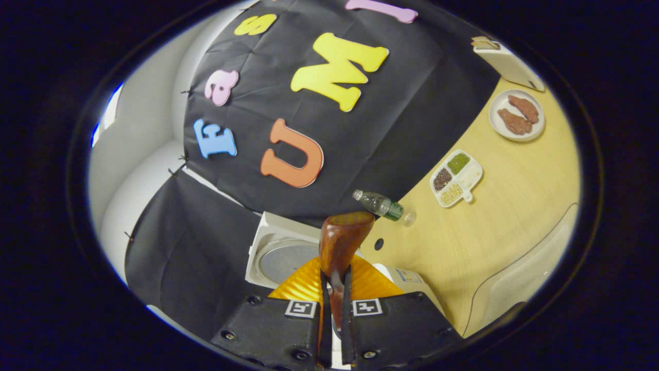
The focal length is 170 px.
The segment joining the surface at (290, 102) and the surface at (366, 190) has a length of 58.7 centimetres.
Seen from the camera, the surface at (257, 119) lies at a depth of 68.8 centimetres.
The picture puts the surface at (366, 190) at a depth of 76.9 centimetres.
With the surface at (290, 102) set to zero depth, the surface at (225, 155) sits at 20.2 centimetres.
